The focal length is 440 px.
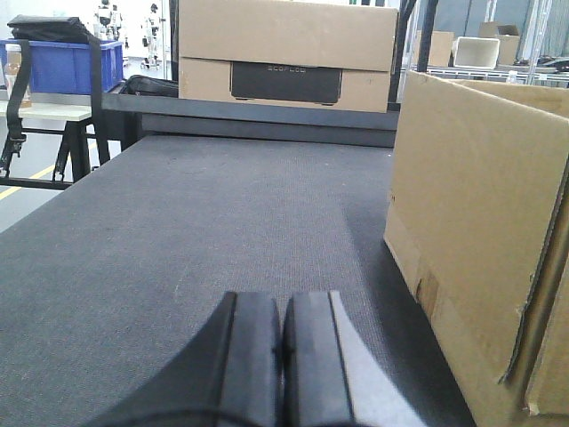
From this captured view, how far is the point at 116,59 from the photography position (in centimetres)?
139.3

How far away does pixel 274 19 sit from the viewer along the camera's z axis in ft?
3.49

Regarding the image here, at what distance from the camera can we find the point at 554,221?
20.8cm

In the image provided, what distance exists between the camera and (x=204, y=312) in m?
0.39

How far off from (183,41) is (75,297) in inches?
32.61

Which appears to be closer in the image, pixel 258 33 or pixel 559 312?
pixel 559 312

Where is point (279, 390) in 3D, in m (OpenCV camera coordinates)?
(0.001, 0.032, 0.072)

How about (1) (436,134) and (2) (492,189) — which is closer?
(2) (492,189)

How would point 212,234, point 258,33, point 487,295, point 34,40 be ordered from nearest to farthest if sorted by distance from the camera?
point 487,295 < point 212,234 < point 258,33 < point 34,40

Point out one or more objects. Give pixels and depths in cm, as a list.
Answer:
- dark label [286,84]: 111.6 cm
- carton [479,222]: 28.3 cm
- blue bin [62,65]: 136.6 cm
- belt [196,222]: 57.6 cm

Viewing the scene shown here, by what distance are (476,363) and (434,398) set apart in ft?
0.15

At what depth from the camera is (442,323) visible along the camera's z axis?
346 millimetres

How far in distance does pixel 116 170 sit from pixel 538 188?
0.70 meters

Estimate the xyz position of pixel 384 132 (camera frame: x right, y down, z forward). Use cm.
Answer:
(27.6, -15.4, 109.9)

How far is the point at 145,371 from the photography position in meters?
0.32

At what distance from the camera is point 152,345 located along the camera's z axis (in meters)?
0.34

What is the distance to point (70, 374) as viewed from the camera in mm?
310
